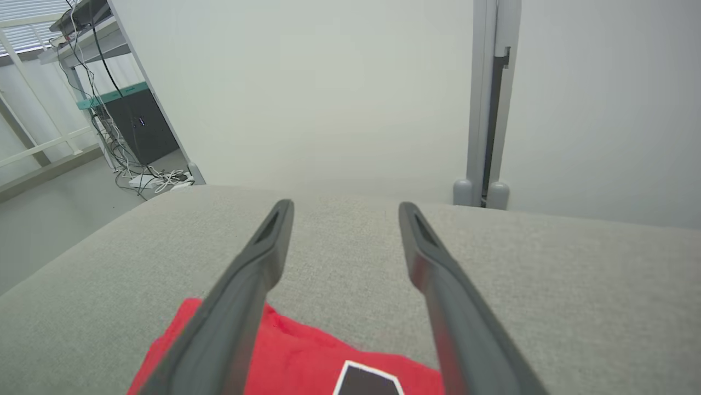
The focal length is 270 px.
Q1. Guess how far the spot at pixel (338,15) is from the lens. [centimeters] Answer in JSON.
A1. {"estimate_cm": 51.8}

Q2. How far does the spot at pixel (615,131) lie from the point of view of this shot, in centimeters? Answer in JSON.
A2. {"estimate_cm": 43.3}

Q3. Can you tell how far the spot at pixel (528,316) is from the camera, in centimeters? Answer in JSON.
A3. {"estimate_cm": 19.6}

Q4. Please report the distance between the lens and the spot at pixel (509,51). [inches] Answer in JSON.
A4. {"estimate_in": 17.5}

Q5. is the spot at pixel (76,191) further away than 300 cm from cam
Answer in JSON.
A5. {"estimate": false}

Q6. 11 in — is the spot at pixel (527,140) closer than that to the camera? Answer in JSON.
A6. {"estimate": false}

